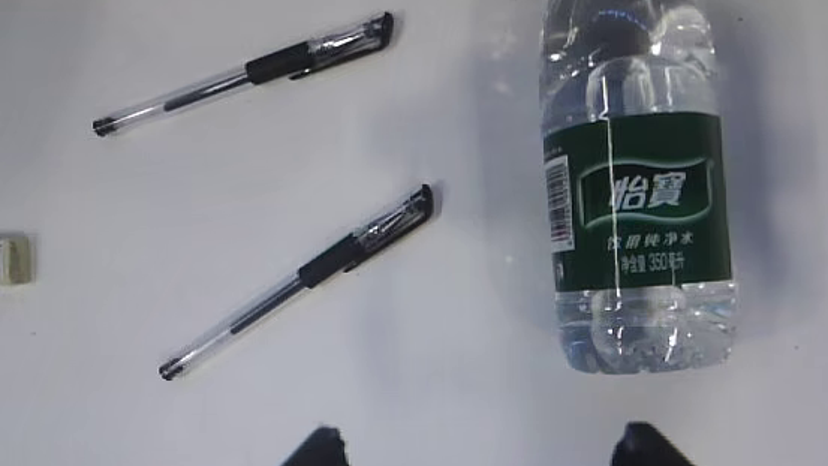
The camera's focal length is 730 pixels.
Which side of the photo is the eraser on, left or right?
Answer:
left
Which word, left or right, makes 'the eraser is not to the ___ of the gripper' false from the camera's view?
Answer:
left
